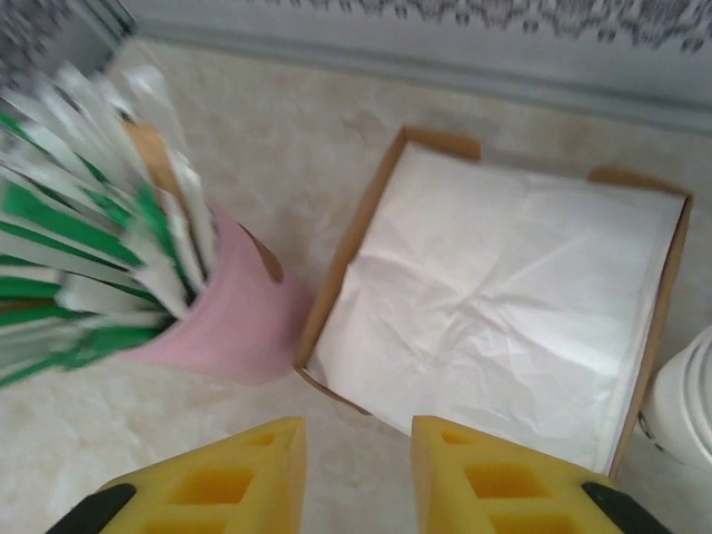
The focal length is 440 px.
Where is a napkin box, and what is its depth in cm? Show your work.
Position in the image: (501, 300)
Opposite edges: (335, 255), (659, 340)
Size in the image = √((659 − 335)² + (340 − 255)²) = 335 px
Real size ≈ 21.6 cm
Distance from the camera = focal length × real size ÷ size in the image = 440 × 21.6 ÷ 335 = 28.4 cm
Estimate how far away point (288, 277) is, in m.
0.331
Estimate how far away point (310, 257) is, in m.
0.394
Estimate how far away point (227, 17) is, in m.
0.511
